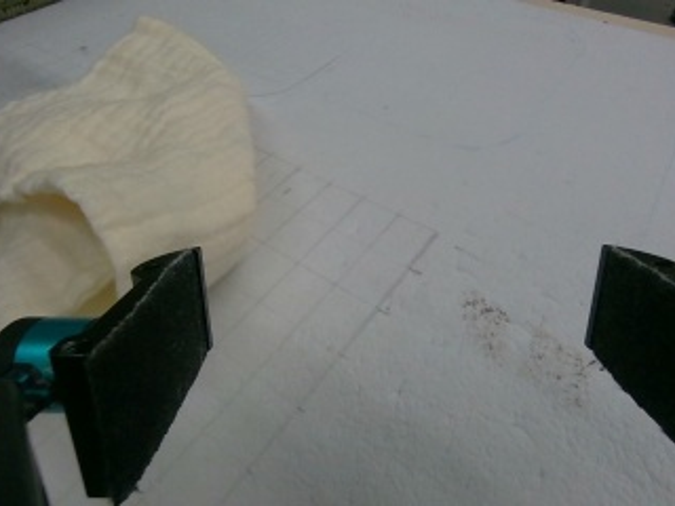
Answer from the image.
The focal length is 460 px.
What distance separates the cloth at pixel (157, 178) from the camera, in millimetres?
~150 mm
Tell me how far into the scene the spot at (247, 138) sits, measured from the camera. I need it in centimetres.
~19.1 cm
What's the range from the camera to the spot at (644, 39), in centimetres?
~31.4 cm
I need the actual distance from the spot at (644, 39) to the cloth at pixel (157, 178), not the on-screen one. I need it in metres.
~0.344 m
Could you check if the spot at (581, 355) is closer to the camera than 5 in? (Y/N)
N
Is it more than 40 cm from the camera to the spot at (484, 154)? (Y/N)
N
